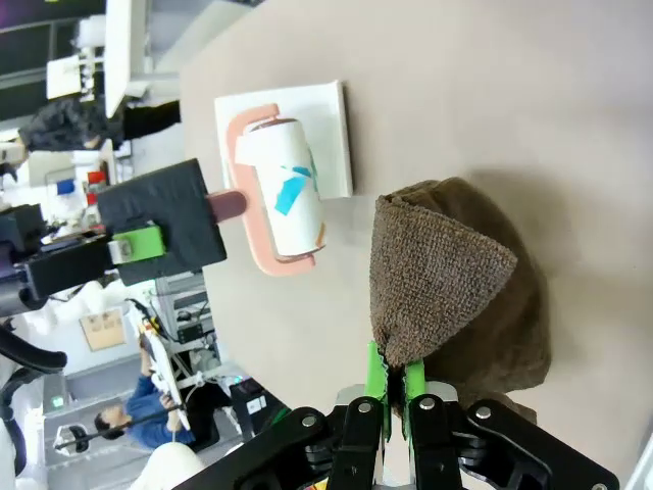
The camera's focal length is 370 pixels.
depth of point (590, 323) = 19.0 centimeters
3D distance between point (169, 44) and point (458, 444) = 335.6 centimeters
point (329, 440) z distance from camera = 9.2 centimeters
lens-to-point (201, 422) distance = 217.7 centimeters
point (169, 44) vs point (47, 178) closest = point (169, 44)
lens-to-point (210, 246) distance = 25.5 centimeters
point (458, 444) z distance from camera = 8.8 centimeters
